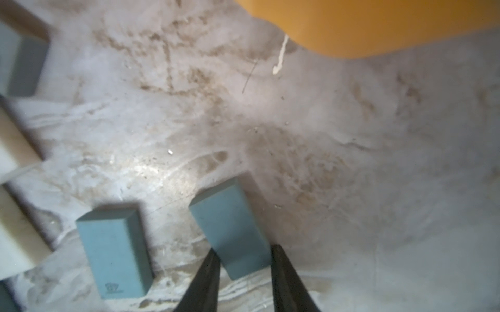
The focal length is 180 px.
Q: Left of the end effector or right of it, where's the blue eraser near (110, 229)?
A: left
